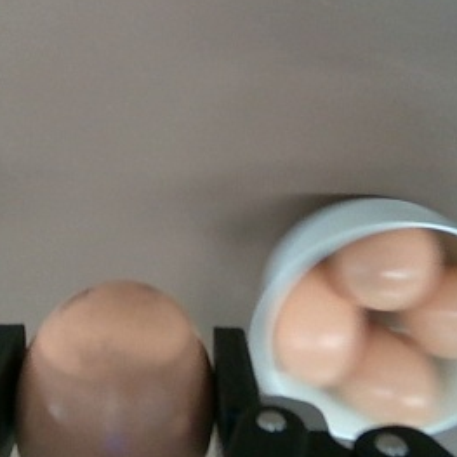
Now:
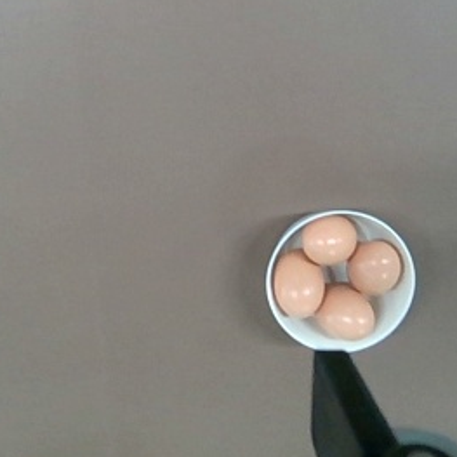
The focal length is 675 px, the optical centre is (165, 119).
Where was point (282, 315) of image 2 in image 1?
[278, 373]
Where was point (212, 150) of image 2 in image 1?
[195, 66]
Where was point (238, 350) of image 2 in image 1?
hidden
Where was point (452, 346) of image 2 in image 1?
out of view
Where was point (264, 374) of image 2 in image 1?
hidden
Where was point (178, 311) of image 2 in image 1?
hidden
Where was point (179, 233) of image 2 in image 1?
[115, 205]
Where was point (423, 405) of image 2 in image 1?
out of view
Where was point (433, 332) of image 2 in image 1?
out of view
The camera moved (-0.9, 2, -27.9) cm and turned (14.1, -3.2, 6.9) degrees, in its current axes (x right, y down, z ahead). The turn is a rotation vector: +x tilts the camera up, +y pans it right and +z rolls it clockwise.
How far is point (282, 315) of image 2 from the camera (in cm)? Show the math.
In image 1: (278, 373)
Lens distortion: small
With the camera's turn undone = (278, 373) rotated by (-14.1, 3.2, -6.9) degrees = (381, 570)
Shift in y = 570 - 315 = 255 px
Pixels from centre = 570 - 119 = 451 px
Depth = (focal length · move down - pixels from centre · move ahead) / shift = (675 · 2 - 451 · (-27.9)) / 255 = (1350 - (-12582.9)) / 255 = 13932.9 / 255 = 54.6 cm
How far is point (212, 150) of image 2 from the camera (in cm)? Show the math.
In image 1: (195, 66)
Lens distortion: small
With the camera's turn undone = (195, 66) rotated by (-14.1, 3.2, -6.9) degrees = (237, 227)
Shift in y = 227 - 150 = 77 px
Pixels from centre = 227 - 119 = 108 px
Depth = (focal length · move down - pixels from centre · move ahead) / shift = (675 · 2 - 108 · (-27.9)) / 77 = (1350 - (-3013.2)) / 77 = 4363.2 / 77 = 56.7 cm
